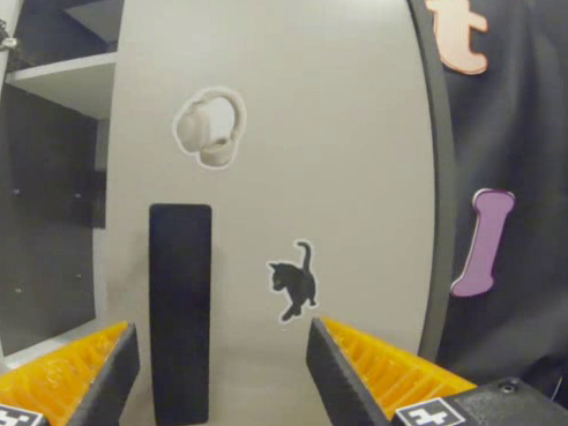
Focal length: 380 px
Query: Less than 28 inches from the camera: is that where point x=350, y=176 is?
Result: Yes.
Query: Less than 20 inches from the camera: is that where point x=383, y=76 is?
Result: Yes.
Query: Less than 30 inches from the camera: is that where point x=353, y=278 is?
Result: Yes.
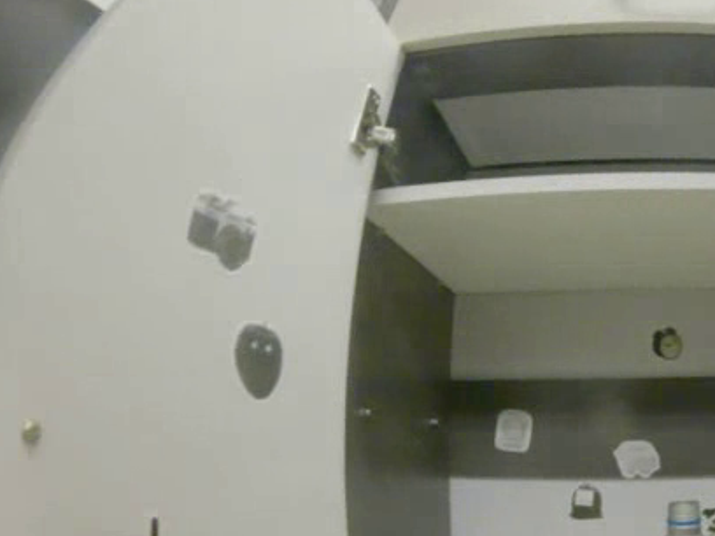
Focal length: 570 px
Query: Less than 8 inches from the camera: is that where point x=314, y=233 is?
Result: No.
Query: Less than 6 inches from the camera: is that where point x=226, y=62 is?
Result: No.
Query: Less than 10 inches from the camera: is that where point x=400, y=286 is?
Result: No.
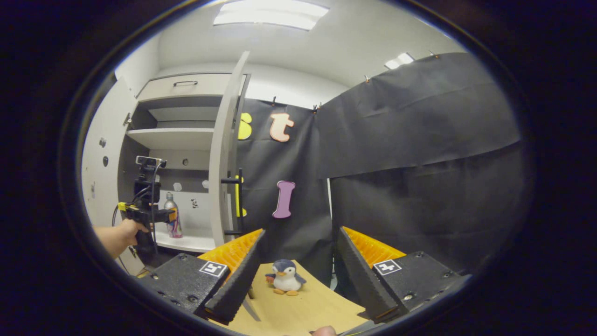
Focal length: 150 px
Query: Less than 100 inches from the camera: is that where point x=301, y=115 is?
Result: Yes.
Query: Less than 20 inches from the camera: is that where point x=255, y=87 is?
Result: No.
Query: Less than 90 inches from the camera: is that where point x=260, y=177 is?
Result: Yes.
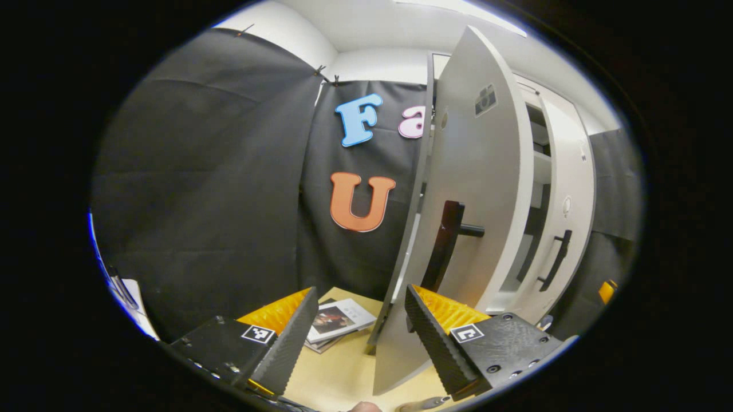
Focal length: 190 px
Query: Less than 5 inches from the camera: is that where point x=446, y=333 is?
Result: Yes.
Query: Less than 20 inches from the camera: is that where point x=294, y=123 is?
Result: No.
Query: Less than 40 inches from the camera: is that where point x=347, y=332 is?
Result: Yes.
